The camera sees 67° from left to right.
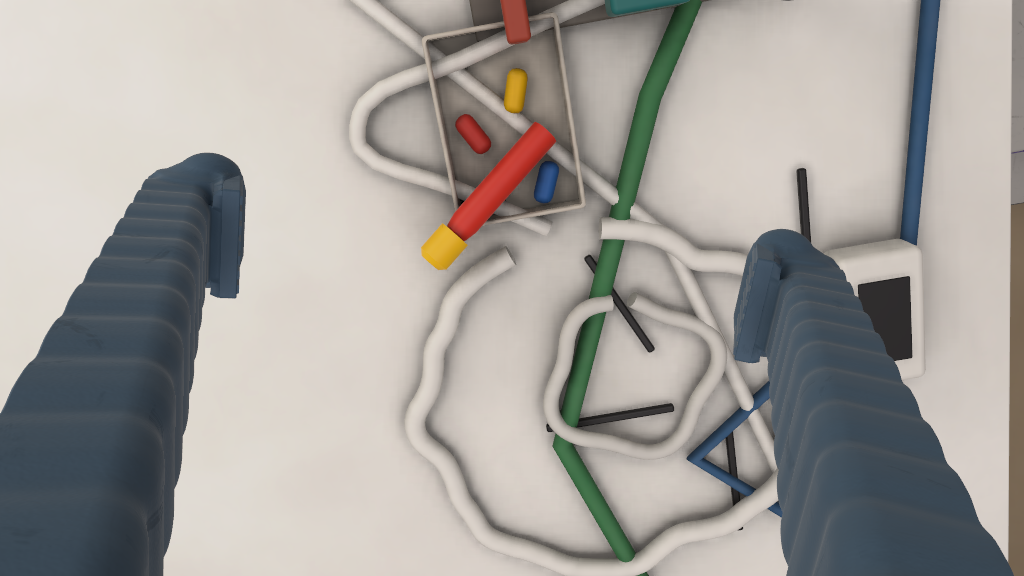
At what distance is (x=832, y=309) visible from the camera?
0.714 ft

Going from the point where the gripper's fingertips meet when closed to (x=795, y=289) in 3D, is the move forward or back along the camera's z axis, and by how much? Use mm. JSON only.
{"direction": "back", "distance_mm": 62}

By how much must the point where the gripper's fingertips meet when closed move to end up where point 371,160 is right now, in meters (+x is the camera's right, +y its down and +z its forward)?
(-0.091, -0.073, 0.226)

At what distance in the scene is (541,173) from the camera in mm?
533

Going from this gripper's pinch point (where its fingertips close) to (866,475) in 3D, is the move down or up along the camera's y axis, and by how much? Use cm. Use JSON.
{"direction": "down", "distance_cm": 4.4}

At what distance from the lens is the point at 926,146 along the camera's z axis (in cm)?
54.4

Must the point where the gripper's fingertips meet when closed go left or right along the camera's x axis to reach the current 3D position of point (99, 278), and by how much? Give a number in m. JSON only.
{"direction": "left", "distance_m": 0.081}

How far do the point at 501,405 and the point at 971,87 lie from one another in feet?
1.327

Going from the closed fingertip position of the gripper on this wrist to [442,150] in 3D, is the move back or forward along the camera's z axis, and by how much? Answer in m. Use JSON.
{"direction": "forward", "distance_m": 0.239}

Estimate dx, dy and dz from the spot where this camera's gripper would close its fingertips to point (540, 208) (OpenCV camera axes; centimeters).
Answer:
(2.6, -4.1, 24.0)

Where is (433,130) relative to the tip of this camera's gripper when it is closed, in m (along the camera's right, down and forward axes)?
(-0.049, -0.095, 0.235)

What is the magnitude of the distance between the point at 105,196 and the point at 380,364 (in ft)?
0.753

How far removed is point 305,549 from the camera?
0.632 metres

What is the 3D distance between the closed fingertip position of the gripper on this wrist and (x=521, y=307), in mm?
274

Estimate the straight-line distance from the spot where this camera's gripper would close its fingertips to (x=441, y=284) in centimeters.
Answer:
27.1

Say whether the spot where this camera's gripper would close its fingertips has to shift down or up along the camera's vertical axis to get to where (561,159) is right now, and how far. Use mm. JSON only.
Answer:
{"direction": "up", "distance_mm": 74}

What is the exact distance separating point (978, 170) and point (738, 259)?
182mm

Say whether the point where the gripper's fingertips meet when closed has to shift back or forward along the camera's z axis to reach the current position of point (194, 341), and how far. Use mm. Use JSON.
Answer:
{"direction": "back", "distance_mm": 122}

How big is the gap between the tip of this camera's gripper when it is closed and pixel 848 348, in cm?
14.9

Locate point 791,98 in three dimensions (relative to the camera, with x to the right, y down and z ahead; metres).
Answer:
(0.194, -0.131, 0.534)
